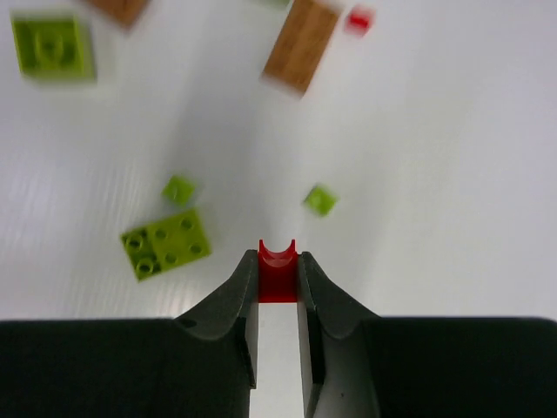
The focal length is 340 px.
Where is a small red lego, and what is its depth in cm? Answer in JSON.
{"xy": [360, 19], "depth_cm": 23.6}
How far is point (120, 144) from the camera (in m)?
0.215
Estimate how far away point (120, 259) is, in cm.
22.0
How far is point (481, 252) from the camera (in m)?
0.278
